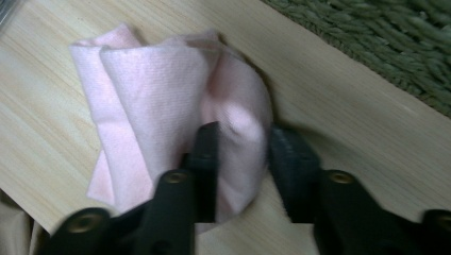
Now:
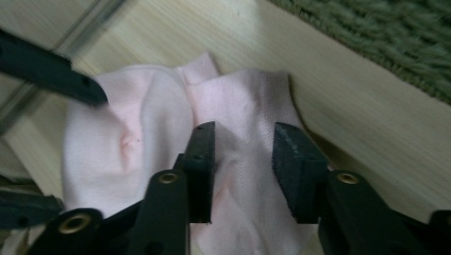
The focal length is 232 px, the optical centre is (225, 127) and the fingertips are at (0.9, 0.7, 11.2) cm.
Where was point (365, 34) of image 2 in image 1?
[291, 1]
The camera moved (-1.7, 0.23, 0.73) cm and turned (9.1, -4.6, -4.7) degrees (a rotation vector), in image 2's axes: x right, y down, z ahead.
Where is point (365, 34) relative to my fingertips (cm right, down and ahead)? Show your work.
Match in image 1: (291, 1)
Lens distortion: small
Without the rotation = (291, 1) rotated by (-9.1, 4.6, 4.7) degrees = (315, 49)
Parallax in x = 315 - 365 = -50 px
Pixels from centre = 315 - 225 = 90 px
Depth = (focal length * move right - pixels from centre * move ahead) / parallax = (232 * (-1.7) - 90 * 0.73) / (-50) = (-394.4 - 65.7) / (-50) = -460.1 / (-50) = 9.2 cm
Right of the camera = (x - centre x) * depth / focal length = (365 - 225) * 9.2 / 232 = 5.6 cm
Down from the camera = (y - centre y) * depth / focal length = (34 - 127) * 9.2 / 232 = -3.7 cm
Offset = (right, down, depth) - fingertips = (5.6, -3.7, 9.2) - (0.9, 0.7, 11.2) = (4.7, -4.4, -2.0) cm
Is that point where the fingertips would close? no
